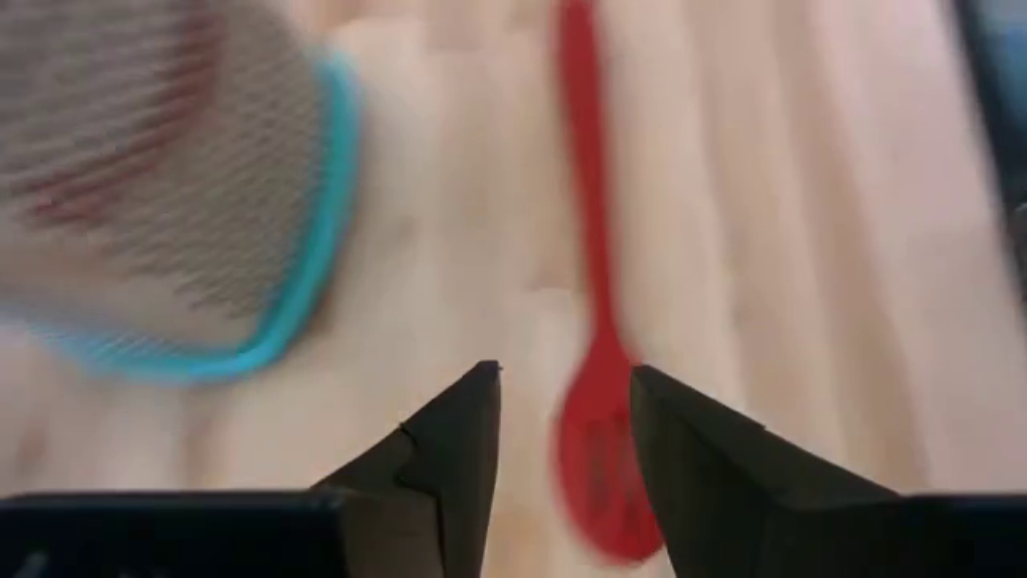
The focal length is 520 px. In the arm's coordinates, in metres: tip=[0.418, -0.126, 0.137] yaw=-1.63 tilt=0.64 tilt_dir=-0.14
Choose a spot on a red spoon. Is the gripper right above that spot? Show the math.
Red spoon: pixel (600, 479)
Spot straight below the gripper: (527, 418)
Offset right in the picture ≈ 0.031 m
Offset up in the picture ≈ -0.025 m
Picture right, in the arm's axes = (cos(yaw), sin(yaw)) = (cos(-1.63), sin(-1.63)) = (-0.059, -0.998)
Picture up, in the arm's axes = (-sin(yaw), cos(yaw)) = (0.998, -0.059)
Move = offset right · picture right + offset up · picture up = 0.031 · (-0.059, -0.998) + (-0.025) · (0.998, -0.059) = (-0.027, -0.029) m
Target = tip + move = (0.418, -0.126) + (-0.027, -0.029) = (0.391, -0.155) m
Distance to move = √((-0.027)² + (-0.029)²) = 0.040 m
Lined up (within 0.02 m)? 0.040 ≥ 0.02, so no
